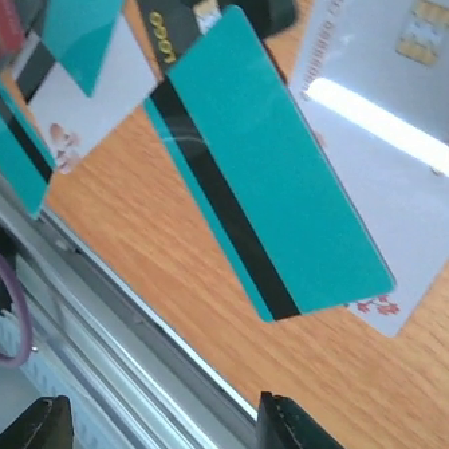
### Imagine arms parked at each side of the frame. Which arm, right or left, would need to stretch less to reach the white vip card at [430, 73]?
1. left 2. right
2

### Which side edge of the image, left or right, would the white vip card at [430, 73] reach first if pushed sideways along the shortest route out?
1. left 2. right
2

